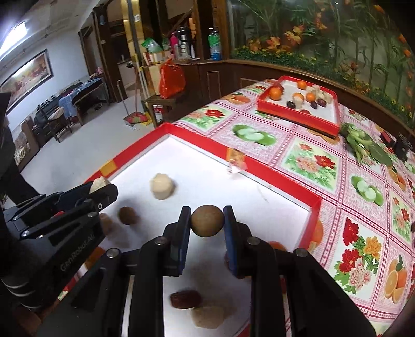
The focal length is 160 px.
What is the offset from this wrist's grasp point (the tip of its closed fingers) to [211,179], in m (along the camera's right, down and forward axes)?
(0.007, -0.026, 0.077)

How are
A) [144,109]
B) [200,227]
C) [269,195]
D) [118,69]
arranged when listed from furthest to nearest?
[118,69], [144,109], [269,195], [200,227]

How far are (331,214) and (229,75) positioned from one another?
1.346m

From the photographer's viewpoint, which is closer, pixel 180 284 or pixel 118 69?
pixel 180 284

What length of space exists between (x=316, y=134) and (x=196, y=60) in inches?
54.22

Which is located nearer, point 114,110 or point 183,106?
point 183,106

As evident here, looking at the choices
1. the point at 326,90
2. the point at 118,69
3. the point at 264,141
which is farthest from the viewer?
the point at 118,69

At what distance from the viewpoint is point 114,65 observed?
8.002 ft

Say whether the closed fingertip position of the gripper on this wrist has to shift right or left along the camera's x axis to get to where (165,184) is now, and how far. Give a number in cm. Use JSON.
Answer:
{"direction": "left", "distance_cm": 4.8}

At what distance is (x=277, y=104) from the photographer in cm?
29.7

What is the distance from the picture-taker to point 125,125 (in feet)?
6.645

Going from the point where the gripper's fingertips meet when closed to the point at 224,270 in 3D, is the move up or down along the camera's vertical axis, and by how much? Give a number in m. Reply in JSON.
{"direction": "down", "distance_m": 0.056}

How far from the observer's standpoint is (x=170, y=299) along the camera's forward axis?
10.0cm

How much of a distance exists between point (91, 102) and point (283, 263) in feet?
13.802

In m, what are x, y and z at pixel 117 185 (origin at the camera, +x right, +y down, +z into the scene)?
(-0.129, 0.021, 0.209)

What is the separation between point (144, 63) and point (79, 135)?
1774mm

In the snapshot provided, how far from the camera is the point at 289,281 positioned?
5.4 centimetres

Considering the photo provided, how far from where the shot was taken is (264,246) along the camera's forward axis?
7.0cm

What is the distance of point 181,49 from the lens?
1.294m

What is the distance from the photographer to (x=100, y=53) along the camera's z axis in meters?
2.074

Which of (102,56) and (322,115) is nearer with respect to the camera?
(322,115)

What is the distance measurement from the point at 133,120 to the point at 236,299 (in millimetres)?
2252

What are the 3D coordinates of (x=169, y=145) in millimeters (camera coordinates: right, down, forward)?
(-61, -44, 262)

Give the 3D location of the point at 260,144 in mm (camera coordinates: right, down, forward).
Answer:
(94, -45, 258)

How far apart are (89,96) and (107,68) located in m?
0.809

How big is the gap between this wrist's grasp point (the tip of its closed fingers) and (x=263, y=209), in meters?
0.077

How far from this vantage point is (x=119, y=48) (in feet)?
9.881
